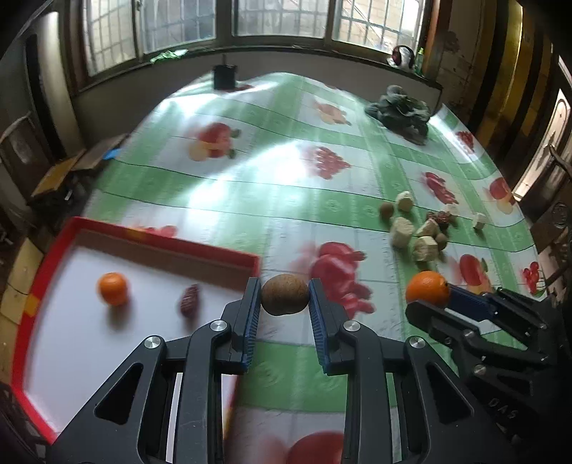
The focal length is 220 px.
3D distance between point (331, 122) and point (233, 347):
0.47 meters
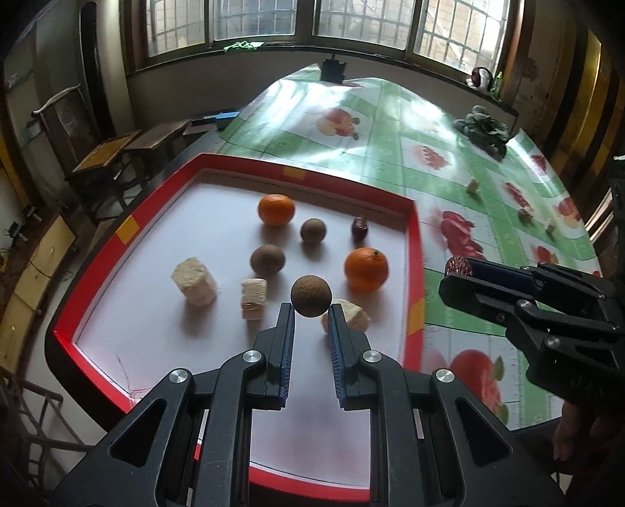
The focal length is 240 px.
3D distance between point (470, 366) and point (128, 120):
2.11 meters
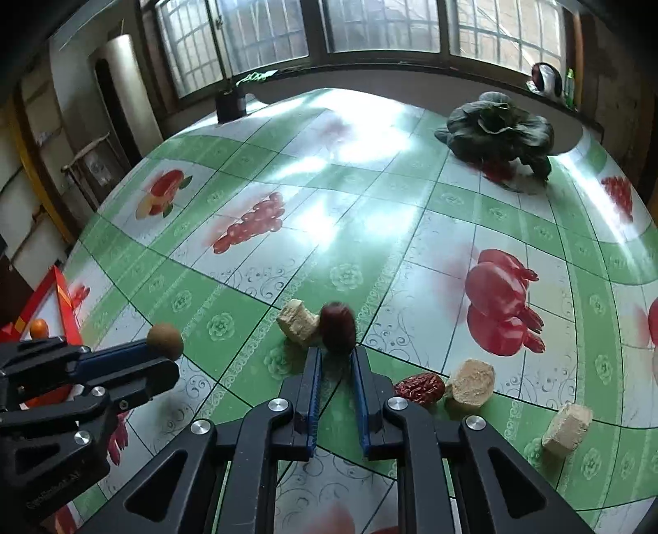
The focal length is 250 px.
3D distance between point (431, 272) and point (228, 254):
0.16 meters
